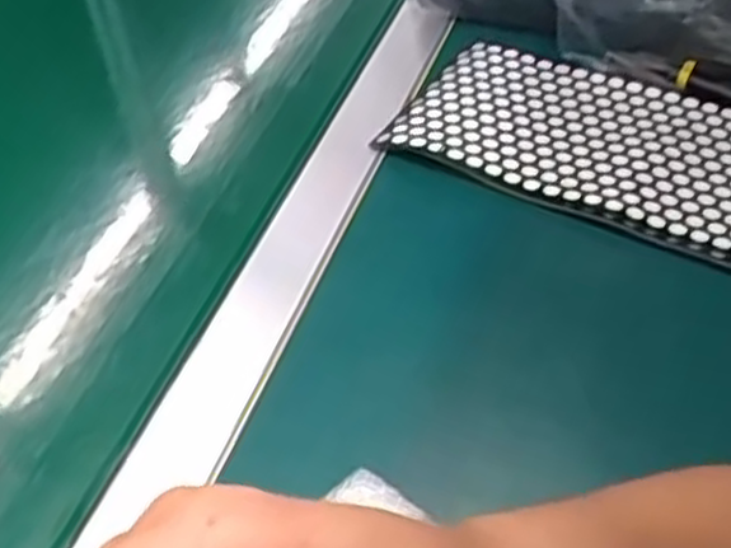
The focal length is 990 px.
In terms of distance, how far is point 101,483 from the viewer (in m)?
0.443

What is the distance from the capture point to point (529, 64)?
653 millimetres

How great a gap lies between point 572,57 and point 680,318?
21.3 cm

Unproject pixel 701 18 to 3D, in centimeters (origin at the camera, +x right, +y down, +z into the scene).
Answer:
(21.7, -16.5, 62.7)

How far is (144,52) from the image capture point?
124.8 cm

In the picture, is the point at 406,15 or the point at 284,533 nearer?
the point at 284,533

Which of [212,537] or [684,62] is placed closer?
[212,537]

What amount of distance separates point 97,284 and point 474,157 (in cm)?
22.4

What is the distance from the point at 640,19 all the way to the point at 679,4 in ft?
0.098

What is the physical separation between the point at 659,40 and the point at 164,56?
779mm

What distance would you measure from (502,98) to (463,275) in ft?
0.465

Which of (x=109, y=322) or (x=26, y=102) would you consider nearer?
(x=109, y=322)

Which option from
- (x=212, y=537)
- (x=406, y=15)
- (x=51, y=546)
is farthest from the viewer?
(x=406, y=15)

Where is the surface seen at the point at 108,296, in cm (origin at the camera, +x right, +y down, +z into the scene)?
(-13.2, 1.2, 52.3)

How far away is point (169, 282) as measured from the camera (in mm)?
521

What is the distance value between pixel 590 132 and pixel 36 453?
366mm

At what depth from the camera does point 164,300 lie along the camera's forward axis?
0.517 metres

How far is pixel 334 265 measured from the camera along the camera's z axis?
0.573 metres

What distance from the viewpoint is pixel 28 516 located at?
17.19 inches

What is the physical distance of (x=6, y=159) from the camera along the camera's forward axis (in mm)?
1341

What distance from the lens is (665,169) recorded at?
22.60 inches

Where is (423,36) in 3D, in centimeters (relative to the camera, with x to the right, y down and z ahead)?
(4.5, -18.0, 75.2)

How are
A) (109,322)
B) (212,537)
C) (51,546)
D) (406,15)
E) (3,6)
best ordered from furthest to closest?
(3,6)
(406,15)
(109,322)
(51,546)
(212,537)
